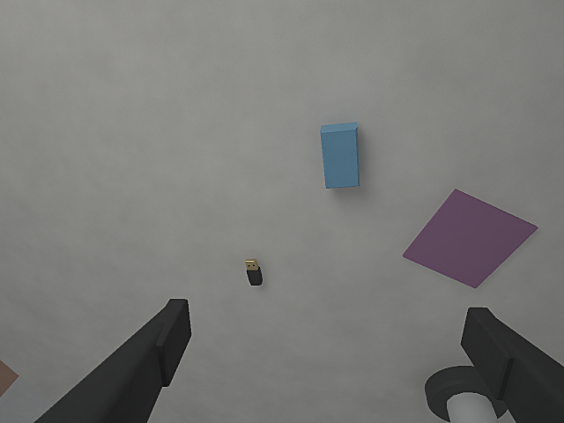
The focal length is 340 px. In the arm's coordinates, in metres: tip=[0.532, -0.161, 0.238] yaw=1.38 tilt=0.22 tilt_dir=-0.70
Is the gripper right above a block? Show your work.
Block: pixel (340, 155)
Spot straight below the gripper: (334, 147)
Offset right in the picture ≈ 0.005 m
Offset up in the picture ≈ -0.007 m
Picture right, in the arm's axes = (cos(yaw), sin(yaw)) = (cos(1.38), sin(1.38)) = (0.190, 0.982)
Picture up, in the arm's axes = (-sin(yaw), cos(yaw)) = (-0.982, 0.190)
Move = offset right × picture right + offset up × picture up = 0.005 × (0.190, 0.982) + (-0.007) × (-0.982, 0.190) = (0.008, 0.004) m
Target = tip + move = (0.532, -0.161) + (0.008, 0.004) = (0.540, -0.157) m
Length of the move = √(0.008² + 0.004²) = 0.009 m
Lined up (within 0.02 m)? 0.009 < 0.02, so yes
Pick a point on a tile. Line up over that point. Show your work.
Tile: pixel (468, 239)
Spot straight below the gripper: (334, 147)
Offset right in the picture ≈ 0.127 m
Offset up in the picture ≈ -0.087 m
Picture right, in the arm's axes = (cos(yaw), sin(yaw)) = (cos(1.38), sin(1.38)) = (0.190, 0.982)
Picture up, in the arm's axes = (-sin(yaw), cos(yaw)) = (-0.982, 0.190)
Move = offset right × picture right + offset up × picture up = 0.127 × (0.190, 0.982) + (-0.087) × (-0.982, 0.190) = (0.110, 0.108) m
Target = tip + move = (0.532, -0.161) + (0.110, 0.108) = (0.642, -0.053) m
Length of the move = √(0.110² + 0.108²) = 0.154 m
Already lined up (within 0.02 m)? 0.154 ≥ 0.02, so no
